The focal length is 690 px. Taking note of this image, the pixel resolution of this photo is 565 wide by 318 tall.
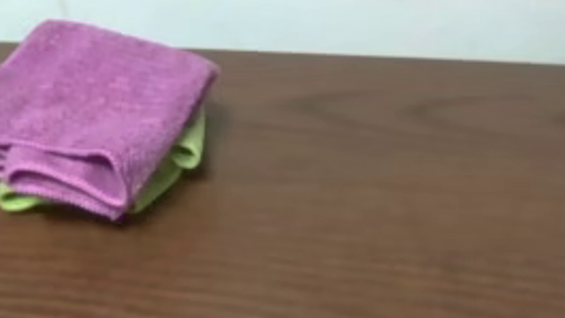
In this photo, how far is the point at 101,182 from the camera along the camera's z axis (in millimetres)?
363

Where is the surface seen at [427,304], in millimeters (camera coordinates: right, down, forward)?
(73, 74, 348)

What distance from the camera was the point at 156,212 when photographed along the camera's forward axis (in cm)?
41.4

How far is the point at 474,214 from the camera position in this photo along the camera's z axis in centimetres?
41.8

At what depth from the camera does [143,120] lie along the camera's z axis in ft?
1.29

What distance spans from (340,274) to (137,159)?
124mm

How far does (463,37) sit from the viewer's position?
0.62m

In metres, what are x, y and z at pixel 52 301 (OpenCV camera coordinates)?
(-0.118, 0.073, 0.346)

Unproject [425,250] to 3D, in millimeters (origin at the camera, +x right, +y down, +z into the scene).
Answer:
(79, 52, 387)

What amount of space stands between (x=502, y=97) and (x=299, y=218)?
0.23 metres

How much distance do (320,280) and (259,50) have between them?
32.6 centimetres

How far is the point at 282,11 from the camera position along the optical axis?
62.8 cm

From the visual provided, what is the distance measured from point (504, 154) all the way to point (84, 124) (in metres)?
0.28

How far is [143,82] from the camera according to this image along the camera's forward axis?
432 millimetres

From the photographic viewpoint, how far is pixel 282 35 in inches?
25.14

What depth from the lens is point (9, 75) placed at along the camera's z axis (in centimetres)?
43.2

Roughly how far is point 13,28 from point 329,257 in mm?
433

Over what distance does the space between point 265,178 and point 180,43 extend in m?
0.25
